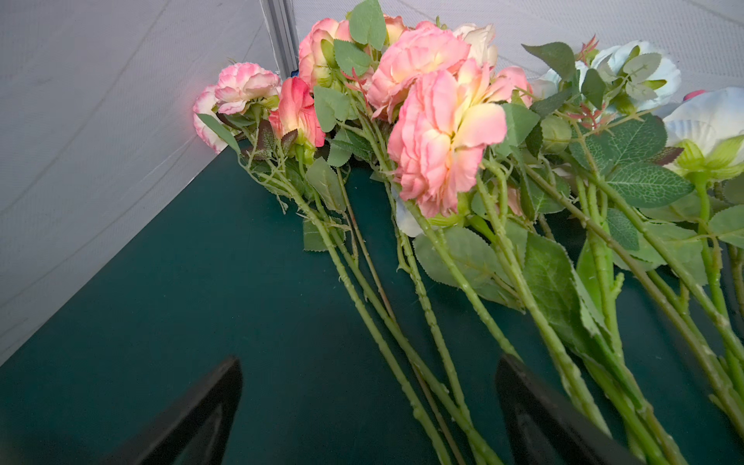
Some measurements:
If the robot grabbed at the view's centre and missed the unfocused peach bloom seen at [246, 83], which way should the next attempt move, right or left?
left
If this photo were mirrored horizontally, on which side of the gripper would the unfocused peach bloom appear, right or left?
right
